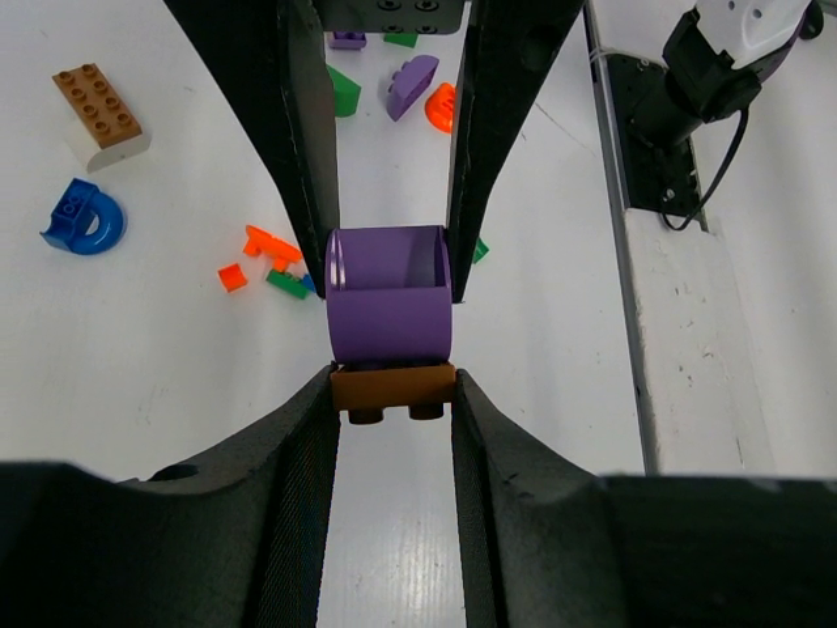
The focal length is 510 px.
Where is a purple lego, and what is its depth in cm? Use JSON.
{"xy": [413, 77], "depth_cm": 45.2}
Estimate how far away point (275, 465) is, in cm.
8.1
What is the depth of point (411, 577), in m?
0.352
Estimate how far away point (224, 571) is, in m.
0.061
